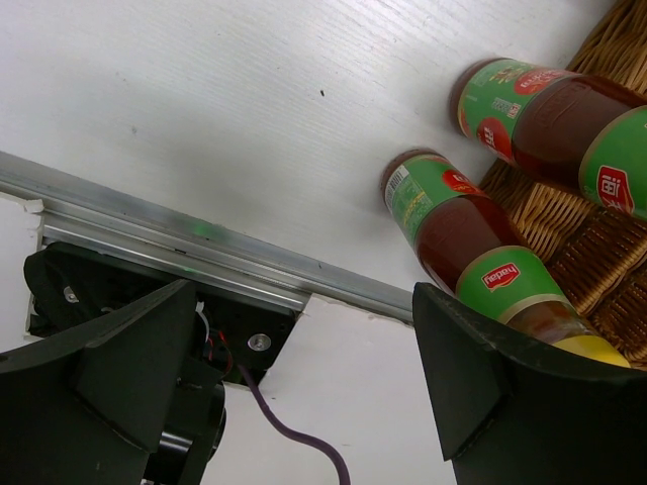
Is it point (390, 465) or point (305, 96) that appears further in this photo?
point (390, 465)

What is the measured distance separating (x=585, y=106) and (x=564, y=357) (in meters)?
0.133

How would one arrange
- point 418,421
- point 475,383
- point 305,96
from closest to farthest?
point 475,383 < point 305,96 < point 418,421

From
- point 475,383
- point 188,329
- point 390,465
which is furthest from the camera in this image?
point 390,465

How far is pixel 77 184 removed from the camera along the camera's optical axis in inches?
10.74

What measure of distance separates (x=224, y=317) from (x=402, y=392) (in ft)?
0.673

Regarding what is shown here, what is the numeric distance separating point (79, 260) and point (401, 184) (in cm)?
23.9

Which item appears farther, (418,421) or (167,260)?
(418,421)

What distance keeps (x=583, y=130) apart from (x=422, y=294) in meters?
0.098

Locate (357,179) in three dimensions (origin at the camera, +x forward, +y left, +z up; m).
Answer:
(0.287, -0.030, 0.048)

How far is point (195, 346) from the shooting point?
0.951 ft

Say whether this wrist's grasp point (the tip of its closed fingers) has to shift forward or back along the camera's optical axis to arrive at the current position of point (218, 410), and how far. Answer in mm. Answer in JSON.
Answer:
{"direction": "forward", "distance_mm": 78}

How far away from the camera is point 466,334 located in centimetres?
9.5

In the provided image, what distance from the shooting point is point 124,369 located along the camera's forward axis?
0.099 meters

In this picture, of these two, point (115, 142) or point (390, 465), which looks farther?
point (390, 465)

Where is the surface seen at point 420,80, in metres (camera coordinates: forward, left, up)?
(0.256, -0.068, 0.108)

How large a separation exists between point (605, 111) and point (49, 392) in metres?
0.200

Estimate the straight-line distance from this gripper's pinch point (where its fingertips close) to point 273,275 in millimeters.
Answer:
183

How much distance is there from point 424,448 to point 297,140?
39.6 centimetres

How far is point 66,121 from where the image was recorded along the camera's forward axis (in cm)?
24.8

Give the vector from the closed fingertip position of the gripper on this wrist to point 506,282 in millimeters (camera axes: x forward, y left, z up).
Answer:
(12, -84, 2)

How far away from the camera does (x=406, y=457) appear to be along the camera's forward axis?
1.561 feet

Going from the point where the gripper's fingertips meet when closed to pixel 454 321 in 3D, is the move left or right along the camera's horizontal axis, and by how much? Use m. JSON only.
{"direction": "right", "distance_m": 0.041}

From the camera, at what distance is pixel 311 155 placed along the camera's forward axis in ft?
0.900

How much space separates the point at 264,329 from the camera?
1.127 ft

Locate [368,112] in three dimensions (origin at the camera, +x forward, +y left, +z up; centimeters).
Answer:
(26.3, -3.5, 8.9)

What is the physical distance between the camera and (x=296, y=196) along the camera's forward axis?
0.290 meters
